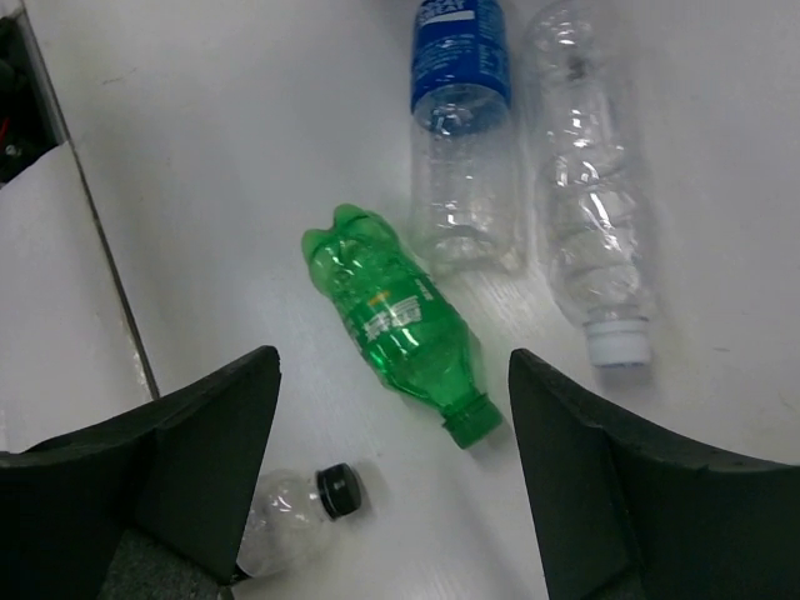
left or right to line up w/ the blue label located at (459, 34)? right
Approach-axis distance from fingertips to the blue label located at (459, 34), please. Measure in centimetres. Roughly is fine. 23 cm
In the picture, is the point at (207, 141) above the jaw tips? yes
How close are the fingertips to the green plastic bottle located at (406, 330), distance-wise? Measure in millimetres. 119 mm
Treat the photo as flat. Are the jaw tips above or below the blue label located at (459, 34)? below
